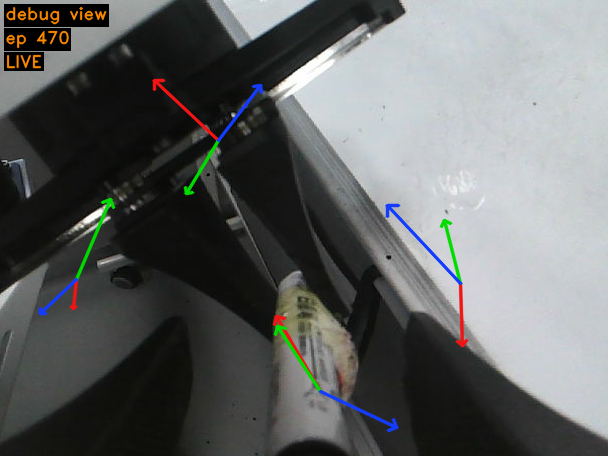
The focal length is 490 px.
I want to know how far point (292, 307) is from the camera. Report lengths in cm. approximately 15.2 cm
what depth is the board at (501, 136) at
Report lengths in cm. approximately 25.3 cm
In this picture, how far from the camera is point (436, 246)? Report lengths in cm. approximately 26.4 cm
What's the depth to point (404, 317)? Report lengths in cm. approximately 27.1 cm
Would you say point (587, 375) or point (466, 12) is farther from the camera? point (466, 12)
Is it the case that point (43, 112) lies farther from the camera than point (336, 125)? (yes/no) no
